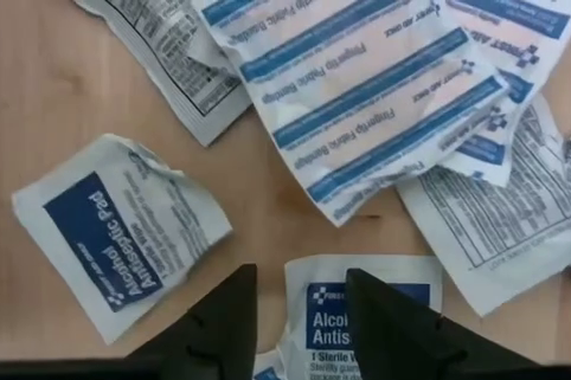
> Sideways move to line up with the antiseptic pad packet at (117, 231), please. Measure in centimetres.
Around 5.0 centimetres to the left.
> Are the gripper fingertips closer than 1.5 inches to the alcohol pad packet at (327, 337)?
yes
